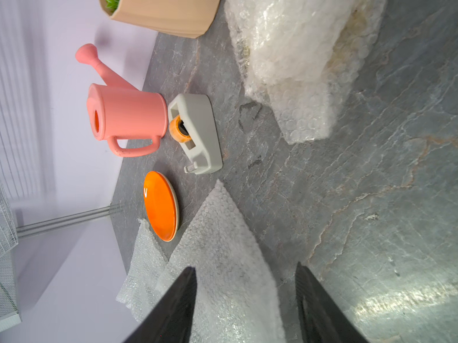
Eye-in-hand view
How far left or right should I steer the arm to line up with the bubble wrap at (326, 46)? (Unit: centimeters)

6.5 cm to the right.

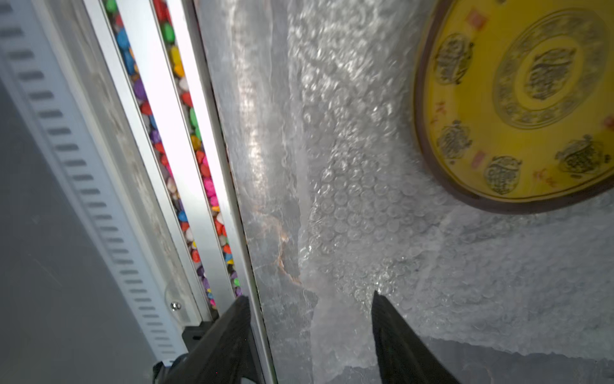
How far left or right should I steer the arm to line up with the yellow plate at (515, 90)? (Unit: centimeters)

12.1 cm to the right.

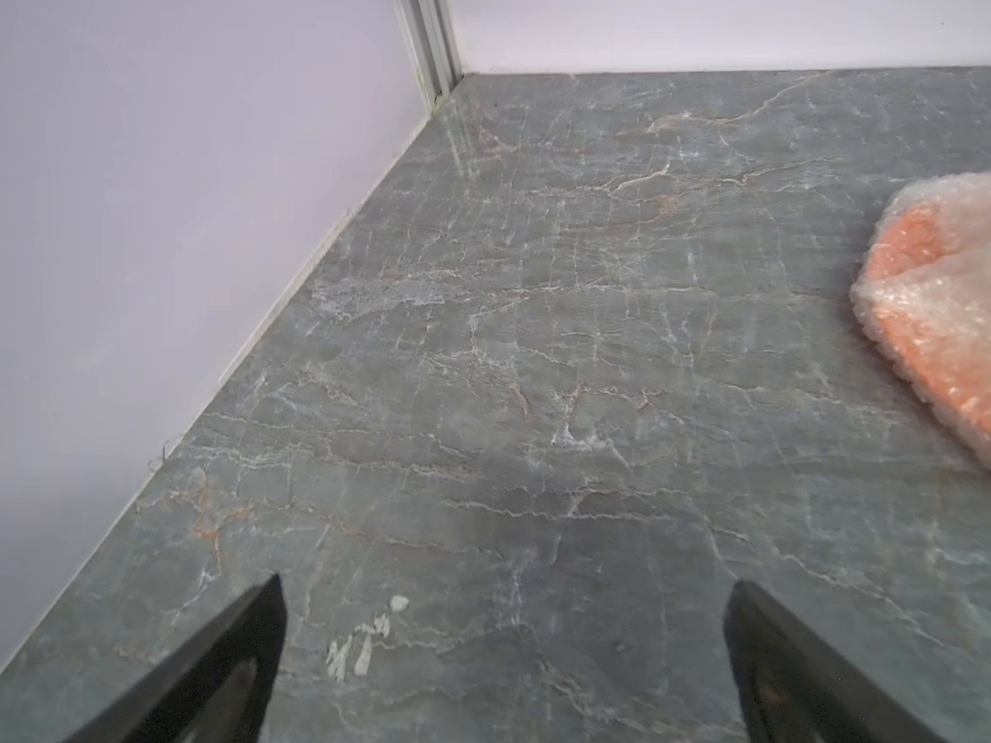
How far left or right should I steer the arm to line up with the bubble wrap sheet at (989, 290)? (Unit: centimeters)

22.7 cm to the right.

